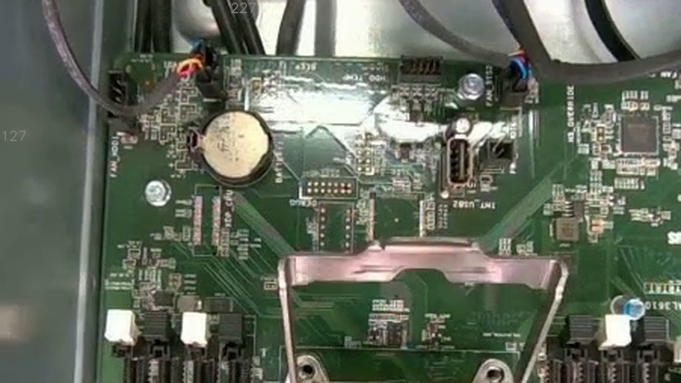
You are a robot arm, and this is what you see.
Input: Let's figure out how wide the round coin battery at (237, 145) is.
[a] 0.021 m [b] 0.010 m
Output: [a]
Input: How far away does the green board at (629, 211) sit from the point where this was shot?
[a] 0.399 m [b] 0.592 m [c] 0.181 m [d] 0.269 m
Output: [c]
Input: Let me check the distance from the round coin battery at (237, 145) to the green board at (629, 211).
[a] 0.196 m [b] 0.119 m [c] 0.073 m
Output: [b]
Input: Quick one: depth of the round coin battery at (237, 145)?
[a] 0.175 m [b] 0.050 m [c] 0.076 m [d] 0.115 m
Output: [a]
